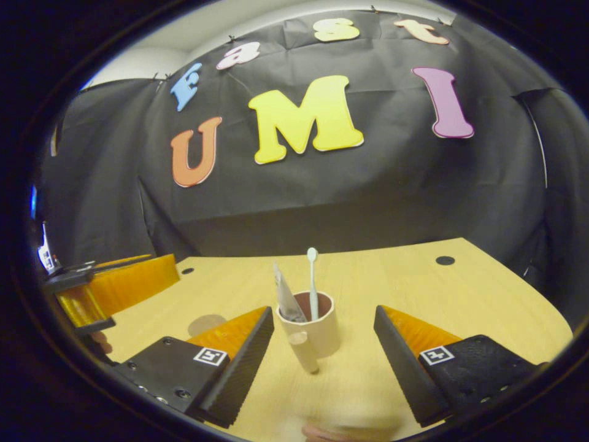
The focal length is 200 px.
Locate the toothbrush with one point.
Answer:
(312, 279)

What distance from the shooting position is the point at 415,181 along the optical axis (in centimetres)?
46.0

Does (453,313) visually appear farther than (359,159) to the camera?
No

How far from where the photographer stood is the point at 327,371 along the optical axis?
184 millimetres

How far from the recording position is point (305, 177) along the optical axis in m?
0.575

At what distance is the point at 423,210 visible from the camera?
475mm

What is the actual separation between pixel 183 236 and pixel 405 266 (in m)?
0.889

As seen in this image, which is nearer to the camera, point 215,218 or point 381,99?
point 381,99

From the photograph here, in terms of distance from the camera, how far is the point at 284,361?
21.5 cm

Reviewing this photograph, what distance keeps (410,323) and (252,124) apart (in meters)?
0.738

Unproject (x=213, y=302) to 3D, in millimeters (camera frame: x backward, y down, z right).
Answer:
(-416, 223, -208)

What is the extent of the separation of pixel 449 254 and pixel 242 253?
682 mm

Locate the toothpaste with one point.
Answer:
[286, 298]

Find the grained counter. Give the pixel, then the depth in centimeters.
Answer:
(418,288), 30.5 centimeters

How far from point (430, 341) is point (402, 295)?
0.283m

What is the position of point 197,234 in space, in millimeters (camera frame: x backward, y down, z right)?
(-771, 63, -421)

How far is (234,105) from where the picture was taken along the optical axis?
2.076 ft

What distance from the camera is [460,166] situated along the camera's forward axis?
1.272 ft

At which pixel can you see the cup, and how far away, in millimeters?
[313,328], 189 millimeters

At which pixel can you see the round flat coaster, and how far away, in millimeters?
(204,323), 331 millimeters

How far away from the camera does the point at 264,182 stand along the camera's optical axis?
62.4 centimetres
